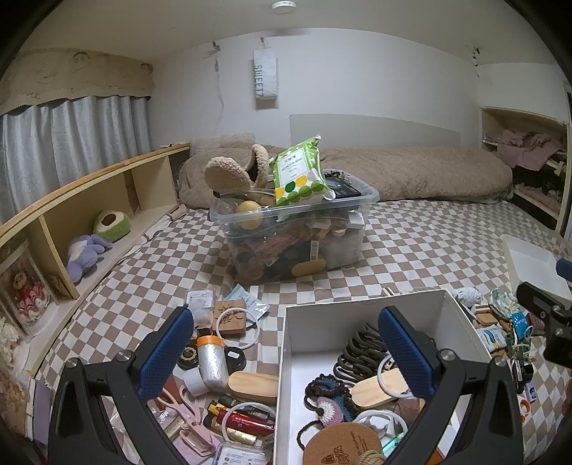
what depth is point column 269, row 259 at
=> 511 mm
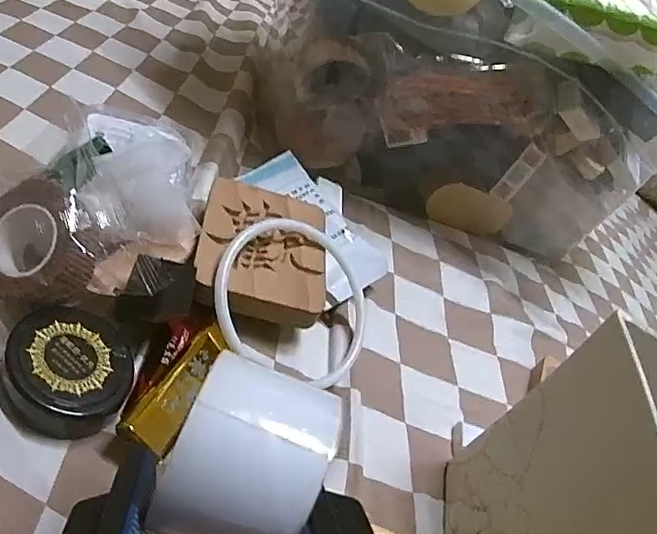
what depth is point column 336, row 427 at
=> 98 mm
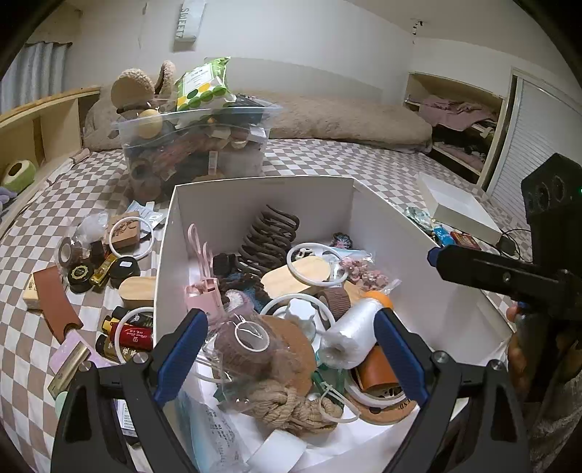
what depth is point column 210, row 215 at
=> 283 mm
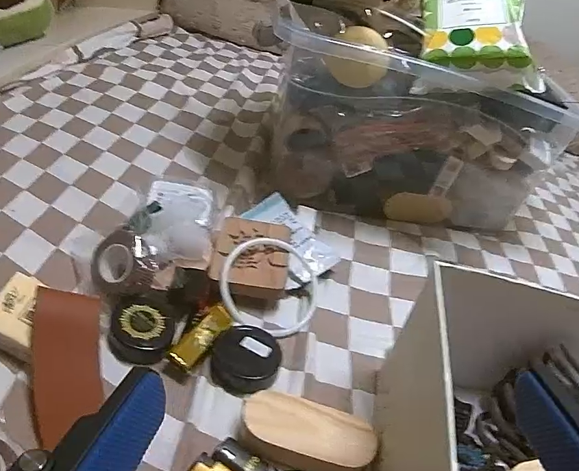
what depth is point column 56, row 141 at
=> 441 mm
